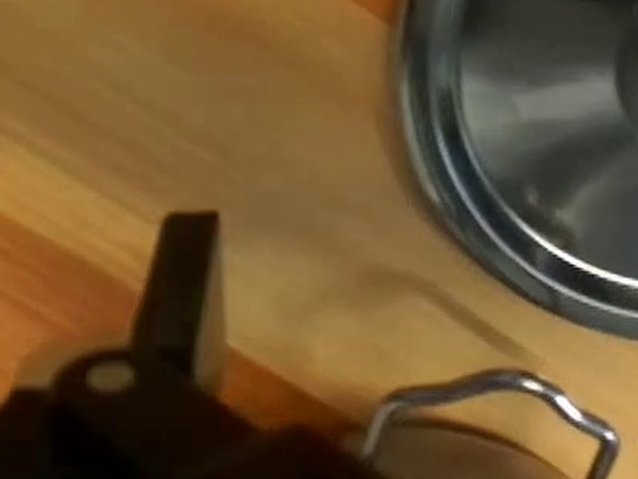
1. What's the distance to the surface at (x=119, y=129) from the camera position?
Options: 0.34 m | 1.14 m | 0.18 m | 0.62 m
0.18 m
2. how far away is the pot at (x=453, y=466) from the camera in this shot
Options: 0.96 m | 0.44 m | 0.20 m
0.20 m
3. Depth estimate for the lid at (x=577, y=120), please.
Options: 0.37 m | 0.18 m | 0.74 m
0.18 m
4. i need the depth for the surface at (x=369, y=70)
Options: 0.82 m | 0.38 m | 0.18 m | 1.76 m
0.18 m
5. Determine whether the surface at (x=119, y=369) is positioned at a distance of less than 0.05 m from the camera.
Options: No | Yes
No
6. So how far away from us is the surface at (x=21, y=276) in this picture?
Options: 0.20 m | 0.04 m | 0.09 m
0.20 m
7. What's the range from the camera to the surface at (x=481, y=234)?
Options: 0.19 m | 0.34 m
0.19 m
